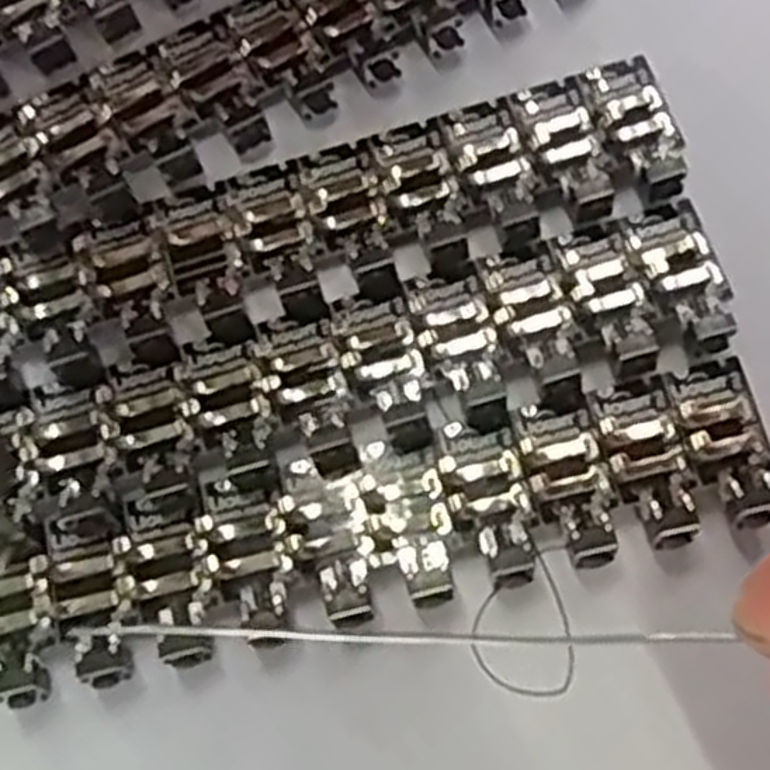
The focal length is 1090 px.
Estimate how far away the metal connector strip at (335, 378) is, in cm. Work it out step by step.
Edge pixels: (0, 419), (734, 315)
Real span ≈ 10.5 cm
Span in the image = √((734 - 0)² + (419 - 315)²) = 741 px
Depth = focal length × real span / span in the image = 1090 × 10.5 / 741 = 15.4 cm
